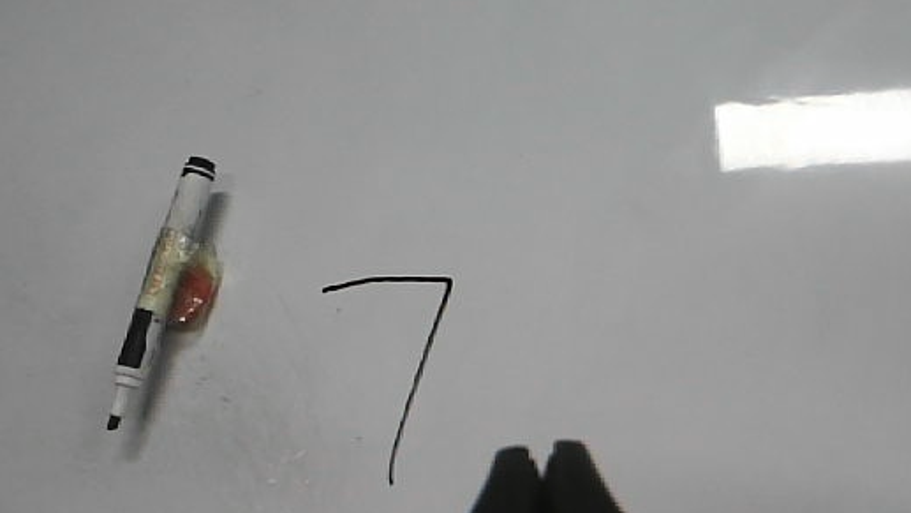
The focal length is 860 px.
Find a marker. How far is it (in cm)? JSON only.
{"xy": [171, 254], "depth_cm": 42.4}
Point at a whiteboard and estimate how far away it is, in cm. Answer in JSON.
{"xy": [822, 372], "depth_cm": 32.1}
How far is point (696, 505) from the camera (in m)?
0.322
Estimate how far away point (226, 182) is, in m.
0.462
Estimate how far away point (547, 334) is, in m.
0.366
